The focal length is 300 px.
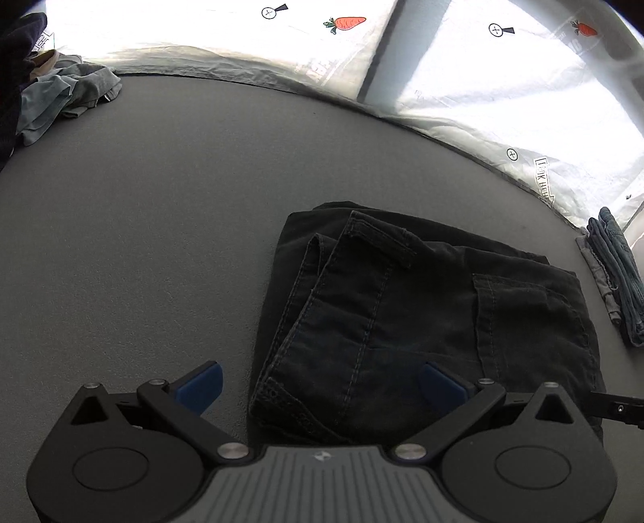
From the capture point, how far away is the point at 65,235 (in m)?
0.24

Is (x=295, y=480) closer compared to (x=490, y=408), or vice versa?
(x=295, y=480)

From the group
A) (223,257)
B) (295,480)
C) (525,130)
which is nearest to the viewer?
(295,480)

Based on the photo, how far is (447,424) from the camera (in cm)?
7.1

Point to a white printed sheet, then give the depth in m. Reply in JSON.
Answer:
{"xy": [443, 81], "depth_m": 0.407}

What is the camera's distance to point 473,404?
80mm

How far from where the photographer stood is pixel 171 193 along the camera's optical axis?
0.30 metres

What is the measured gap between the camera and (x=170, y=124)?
37.7 centimetres

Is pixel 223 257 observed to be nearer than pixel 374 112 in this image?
Yes

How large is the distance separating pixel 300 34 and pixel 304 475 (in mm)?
584

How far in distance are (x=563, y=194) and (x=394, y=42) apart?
535 mm

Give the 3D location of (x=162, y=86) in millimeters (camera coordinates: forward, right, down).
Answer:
(439, -323, -421)

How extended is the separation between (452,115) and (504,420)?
57.0 centimetres

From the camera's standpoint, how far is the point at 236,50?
40.9cm

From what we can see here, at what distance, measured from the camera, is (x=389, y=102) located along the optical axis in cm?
46.8

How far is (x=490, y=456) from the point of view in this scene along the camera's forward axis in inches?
2.11

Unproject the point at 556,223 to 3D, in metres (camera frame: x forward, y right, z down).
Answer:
(0.547, 0.554, -0.169)

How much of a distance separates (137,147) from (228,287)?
0.28 m
